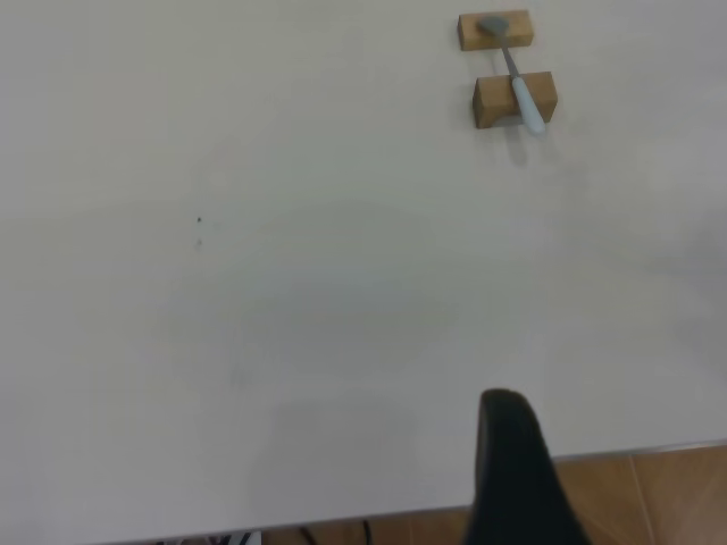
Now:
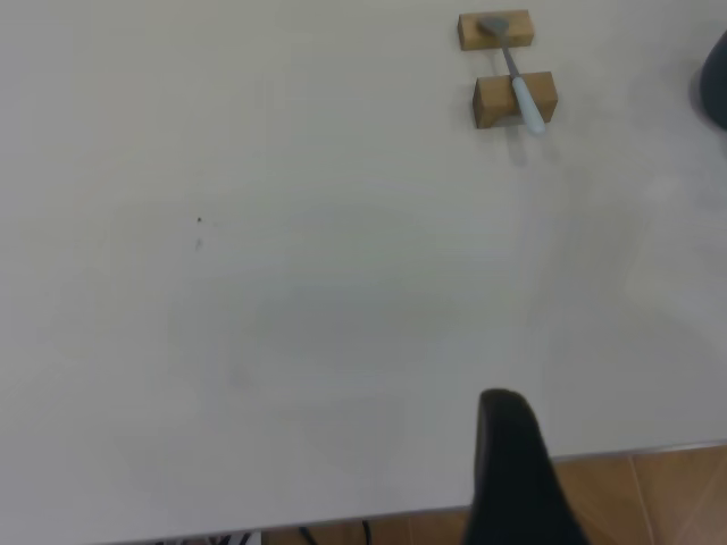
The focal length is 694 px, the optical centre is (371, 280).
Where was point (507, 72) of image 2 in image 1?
[506, 72]
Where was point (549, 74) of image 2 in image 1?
[549, 74]
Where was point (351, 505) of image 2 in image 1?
[352, 505]
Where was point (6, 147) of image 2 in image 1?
[5, 147]
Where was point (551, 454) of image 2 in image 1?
[552, 454]
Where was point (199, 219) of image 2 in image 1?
[198, 219]
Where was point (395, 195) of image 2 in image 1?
[396, 195]
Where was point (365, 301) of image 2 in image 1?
[365, 301]
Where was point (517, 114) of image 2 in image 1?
[517, 114]
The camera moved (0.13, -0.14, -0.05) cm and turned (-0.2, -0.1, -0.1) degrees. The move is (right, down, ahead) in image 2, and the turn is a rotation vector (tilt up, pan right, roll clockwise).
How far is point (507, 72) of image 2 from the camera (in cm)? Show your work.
Match in image 1: (506, 72)
Lens distortion: small
Without the rotation = (506, 72) rotated by (0.2, 0.1, 0.1) degrees = (508, 70)
Parallax in y = 70 - 72 = -2 px, too small to triangulate
Estimated depth ≈ 56.7 cm
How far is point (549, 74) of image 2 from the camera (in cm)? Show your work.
Match in image 1: (549, 74)
Lens distortion: small
Without the rotation = (549, 74) rotated by (0.2, 0.1, 0.1) degrees = (551, 72)
Parallax in x = 551 - 549 = 2 px, too small to triangulate
Estimated depth ≈ 52.8 cm
